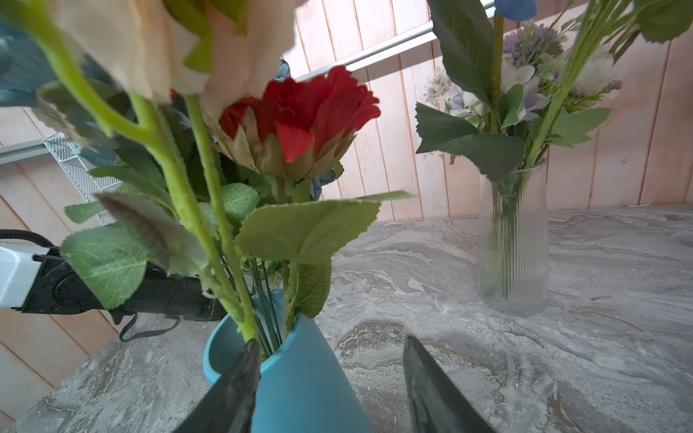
Relative to the vase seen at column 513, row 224, is a rightward gripper move in the camera view a move away from or toward it? Toward.
If the red bloom were in the middle of the frame, which direction, left or right, would the camera turn to put the vase there instead? Right.
Suppose the lens is sharp at the distance of the vase. Is the broad leaf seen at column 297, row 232 blurry from being behind the focus or in front of the focus? In front of the focus.
Suppose a cable pulls the red bloom and the vase toward the lens at the same speed. Does the vase arrive first? No.
